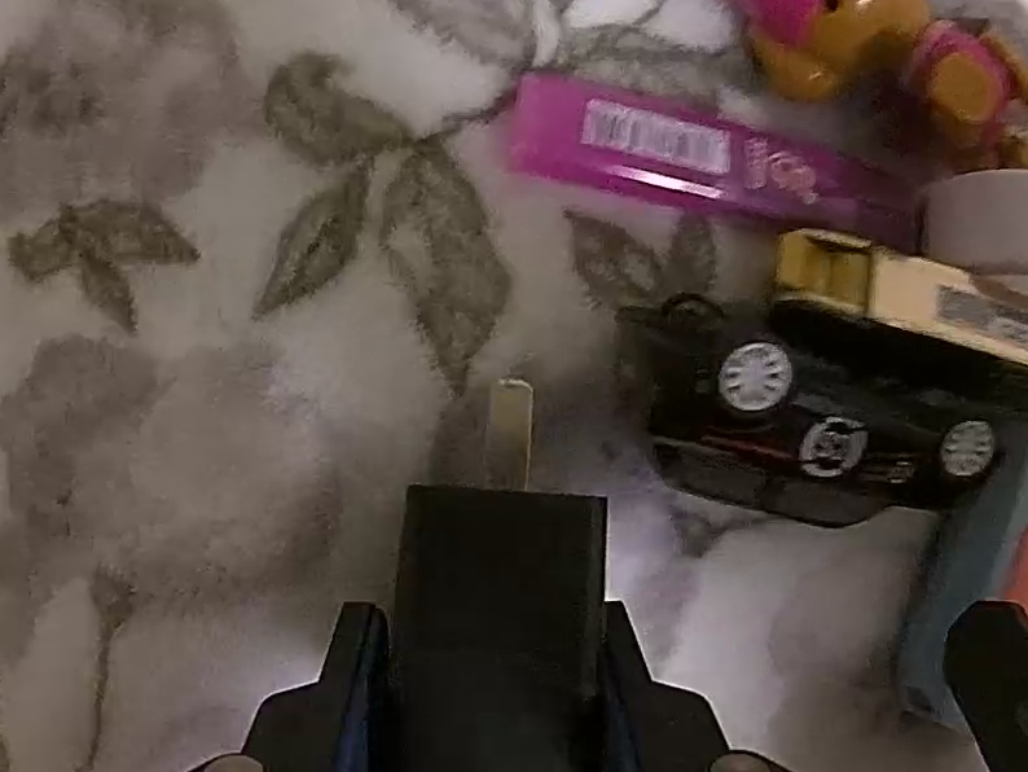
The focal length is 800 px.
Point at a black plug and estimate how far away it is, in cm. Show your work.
Pixel: (488, 710)
Edge pixels: (393, 620), (602, 630)
Size in the image = √((602 - 393)² + (630 - 620)²) = 209 px
Real size ≈ 2.7 cm
Distance = focal length · real size / size in the image = 800 · 2.7 / 209 = 10.3 cm
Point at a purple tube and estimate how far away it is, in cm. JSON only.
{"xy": [624, 143], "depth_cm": 13.0}
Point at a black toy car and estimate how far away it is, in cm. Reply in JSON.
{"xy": [761, 412], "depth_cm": 10.9}
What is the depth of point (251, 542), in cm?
12.9
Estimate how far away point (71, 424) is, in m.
0.13
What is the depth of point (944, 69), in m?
0.10
